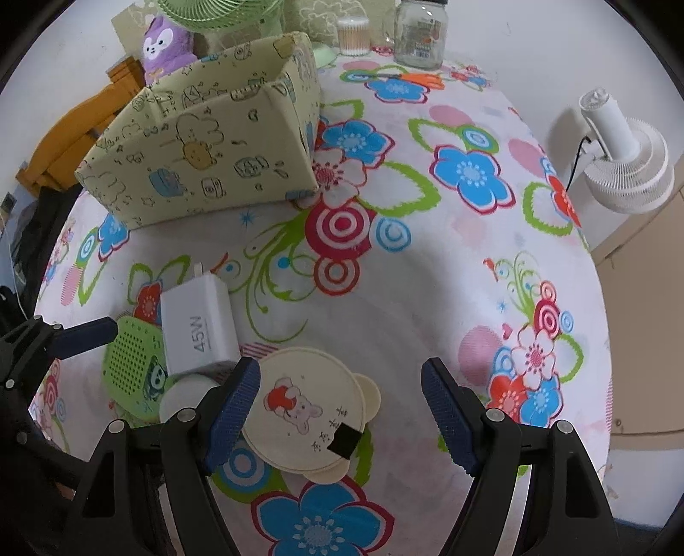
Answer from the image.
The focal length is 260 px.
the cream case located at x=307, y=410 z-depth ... 13.2 cm
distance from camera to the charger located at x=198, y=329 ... 13.4 cm
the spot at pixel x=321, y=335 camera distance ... 15.5 cm
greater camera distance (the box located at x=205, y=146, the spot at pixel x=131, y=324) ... the spot at pixel x=131, y=324
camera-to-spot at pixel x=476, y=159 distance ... 20.0 cm
